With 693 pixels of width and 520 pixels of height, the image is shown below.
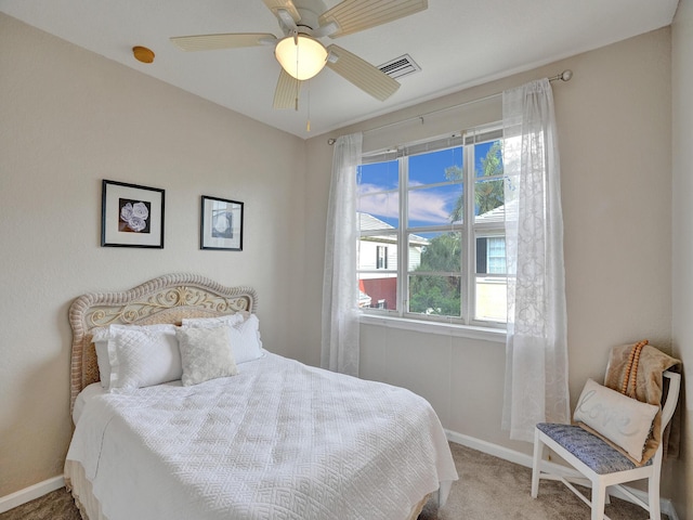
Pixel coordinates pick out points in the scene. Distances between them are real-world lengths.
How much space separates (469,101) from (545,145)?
728 mm

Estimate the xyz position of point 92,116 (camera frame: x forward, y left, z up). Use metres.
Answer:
(2.24, 1.74, 0.98)

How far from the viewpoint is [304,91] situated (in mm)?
2682

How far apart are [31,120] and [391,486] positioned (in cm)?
287

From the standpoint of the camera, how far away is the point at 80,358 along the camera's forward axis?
2135 millimetres

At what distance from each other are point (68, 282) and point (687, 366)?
3.57 m

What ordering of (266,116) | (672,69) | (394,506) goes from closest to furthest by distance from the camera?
1. (394,506)
2. (672,69)
3. (266,116)

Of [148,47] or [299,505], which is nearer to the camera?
[299,505]

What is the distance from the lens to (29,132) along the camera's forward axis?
2.00 metres

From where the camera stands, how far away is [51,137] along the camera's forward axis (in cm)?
207

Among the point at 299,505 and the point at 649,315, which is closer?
the point at 299,505

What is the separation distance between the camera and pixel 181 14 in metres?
1.87

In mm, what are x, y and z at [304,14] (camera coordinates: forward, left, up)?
(1456, 186, 1092)

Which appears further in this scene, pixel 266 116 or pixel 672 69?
pixel 266 116

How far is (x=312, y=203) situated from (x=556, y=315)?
2535 millimetres

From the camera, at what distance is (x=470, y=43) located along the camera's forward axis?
6.93 ft

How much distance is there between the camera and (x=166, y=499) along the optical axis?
118 centimetres

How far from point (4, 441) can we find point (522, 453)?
3.31 metres

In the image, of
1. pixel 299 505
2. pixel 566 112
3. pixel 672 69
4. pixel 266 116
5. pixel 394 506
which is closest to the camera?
pixel 299 505

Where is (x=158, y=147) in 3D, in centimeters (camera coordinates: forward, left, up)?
(257, 148, 88)

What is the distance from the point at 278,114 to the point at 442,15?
175 cm

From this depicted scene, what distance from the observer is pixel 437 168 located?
2.91m

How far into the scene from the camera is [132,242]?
2426mm
